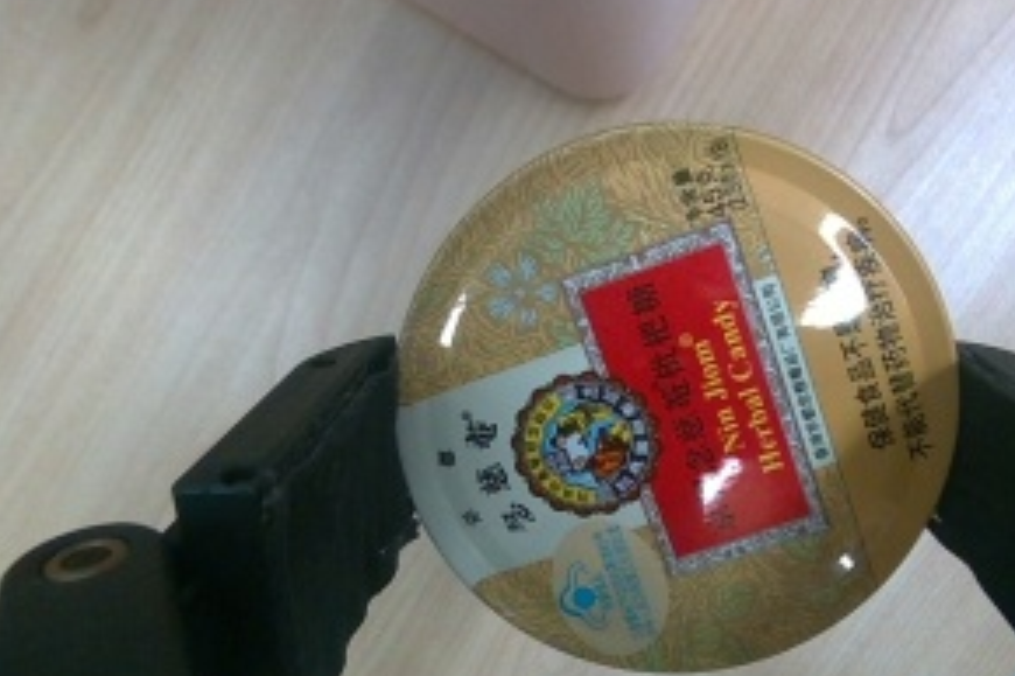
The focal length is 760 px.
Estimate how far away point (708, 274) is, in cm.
8.7
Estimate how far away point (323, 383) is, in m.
0.09
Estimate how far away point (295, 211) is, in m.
0.23
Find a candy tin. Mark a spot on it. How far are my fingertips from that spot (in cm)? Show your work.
Where the fingertips would meet: at (663, 415), depth ~ 11.4 cm
Candy tin: at (677, 411), depth ~ 8.9 cm
Ahead = object depth - fingertip depth = 8.9 - 11.4 = -2.5 cm
Right of the fingertips ~ 0.0 cm
Down from the fingertips ~ -0.2 cm
Straight-line distance = sqrt(ahead**2 + right**2 + down**2) = sqrt((-2.5)**2 + 0.0**2 + (-0.2)**2) = 2.5 cm
